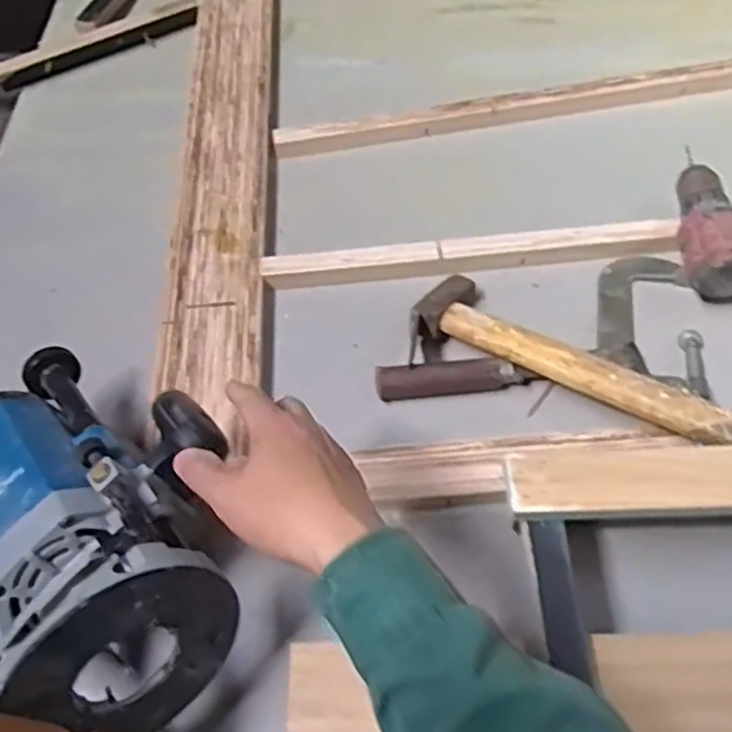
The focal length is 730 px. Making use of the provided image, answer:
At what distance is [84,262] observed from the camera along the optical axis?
0.826 m

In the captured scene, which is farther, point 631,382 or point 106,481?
point 631,382

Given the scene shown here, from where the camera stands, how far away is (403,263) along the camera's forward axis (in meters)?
0.752

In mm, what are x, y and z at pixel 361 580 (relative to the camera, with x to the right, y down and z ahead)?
(-3, 100, 343)

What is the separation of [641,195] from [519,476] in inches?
17.08

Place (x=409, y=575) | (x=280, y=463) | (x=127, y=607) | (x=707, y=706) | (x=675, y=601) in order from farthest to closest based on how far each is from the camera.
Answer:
1. (x=675, y=601)
2. (x=707, y=706)
3. (x=127, y=607)
4. (x=280, y=463)
5. (x=409, y=575)

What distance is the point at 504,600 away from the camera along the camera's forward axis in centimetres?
61.8

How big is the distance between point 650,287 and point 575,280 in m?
0.075

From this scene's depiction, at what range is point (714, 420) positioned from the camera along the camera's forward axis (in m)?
0.589

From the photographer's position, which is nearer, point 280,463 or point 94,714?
point 280,463

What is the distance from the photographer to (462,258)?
753 mm

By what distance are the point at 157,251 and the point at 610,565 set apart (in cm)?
58.4

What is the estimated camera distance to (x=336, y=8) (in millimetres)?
1004

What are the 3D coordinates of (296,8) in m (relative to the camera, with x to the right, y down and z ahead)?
(-0.096, -0.498, 0.998)

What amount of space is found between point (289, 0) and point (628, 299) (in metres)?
0.639

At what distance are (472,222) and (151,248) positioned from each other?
0.370 metres

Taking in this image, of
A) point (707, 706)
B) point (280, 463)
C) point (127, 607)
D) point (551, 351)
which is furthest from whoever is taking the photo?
point (551, 351)

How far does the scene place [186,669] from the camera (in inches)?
19.17

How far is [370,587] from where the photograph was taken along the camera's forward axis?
339 millimetres

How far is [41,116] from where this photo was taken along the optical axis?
3.047 ft

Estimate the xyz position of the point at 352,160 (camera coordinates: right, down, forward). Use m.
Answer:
(-0.016, -0.239, 0.841)

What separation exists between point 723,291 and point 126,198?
2.099 ft

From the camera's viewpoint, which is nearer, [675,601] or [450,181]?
[675,601]
